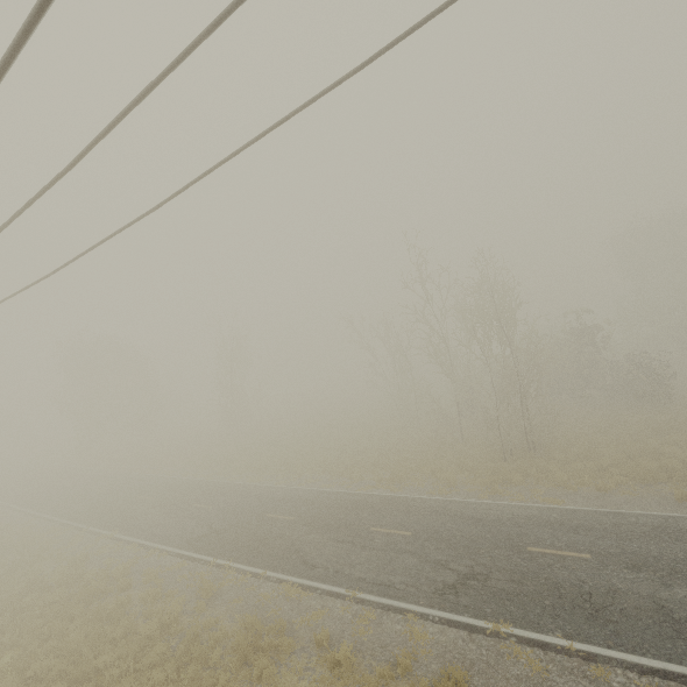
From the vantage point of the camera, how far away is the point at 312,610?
11.3 m

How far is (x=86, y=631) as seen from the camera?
1169 centimetres

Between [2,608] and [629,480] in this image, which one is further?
[629,480]

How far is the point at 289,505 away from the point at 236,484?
6.44 meters

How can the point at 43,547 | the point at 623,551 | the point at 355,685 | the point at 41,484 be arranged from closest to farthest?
the point at 355,685
the point at 623,551
the point at 43,547
the point at 41,484

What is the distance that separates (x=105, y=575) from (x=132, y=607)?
2.46 m

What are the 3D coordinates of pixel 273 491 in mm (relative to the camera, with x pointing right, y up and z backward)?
(-4166, -8807, -21471)

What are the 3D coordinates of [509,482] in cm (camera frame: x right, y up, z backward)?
(814, -695, -1834)

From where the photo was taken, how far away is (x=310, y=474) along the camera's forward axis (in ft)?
79.6

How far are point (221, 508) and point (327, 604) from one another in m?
10.6

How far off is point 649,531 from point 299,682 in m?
12.0

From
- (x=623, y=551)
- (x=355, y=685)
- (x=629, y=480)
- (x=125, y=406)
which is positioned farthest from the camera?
(x=125, y=406)

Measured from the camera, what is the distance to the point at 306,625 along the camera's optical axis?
10.7m

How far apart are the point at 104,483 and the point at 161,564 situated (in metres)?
17.4

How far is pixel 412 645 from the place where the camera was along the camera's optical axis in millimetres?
9407

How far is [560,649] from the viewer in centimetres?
867

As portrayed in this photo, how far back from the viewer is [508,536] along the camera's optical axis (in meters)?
13.3

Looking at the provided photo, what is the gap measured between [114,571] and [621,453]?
24057 millimetres

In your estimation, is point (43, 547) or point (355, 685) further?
point (43, 547)

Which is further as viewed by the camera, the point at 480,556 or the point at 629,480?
the point at 629,480

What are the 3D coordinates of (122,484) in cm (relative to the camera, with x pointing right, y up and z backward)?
(-1680, -1087, -2756)
